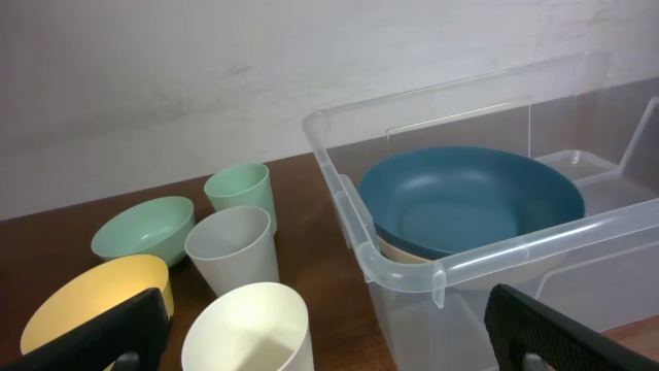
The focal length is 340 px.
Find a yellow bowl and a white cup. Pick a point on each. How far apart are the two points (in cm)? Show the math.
Yellow bowl: at (125, 276), depth: about 33.9 cm
White cup: at (230, 242), depth: about 33.2 cm
Offset in the image plane: about 11.7 cm
Depth offset = 33.9 - 33.2 = 0.7 cm
Total distance = sqrt(offset in the image plane^2 + depth offset^2) = sqrt(11.7^2 + 0.7^2) = 11.7 cm
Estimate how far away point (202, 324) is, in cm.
22.3
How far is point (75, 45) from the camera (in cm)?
50.0
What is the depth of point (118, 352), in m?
0.074
